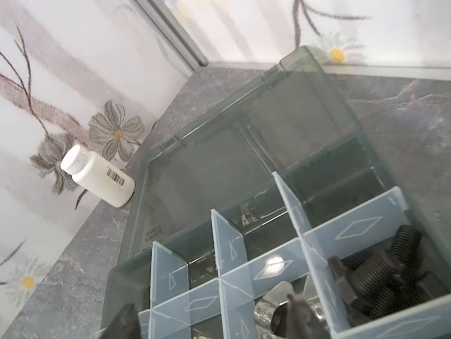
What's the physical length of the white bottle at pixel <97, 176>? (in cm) 11.2 cm
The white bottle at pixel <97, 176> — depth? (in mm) 471 mm
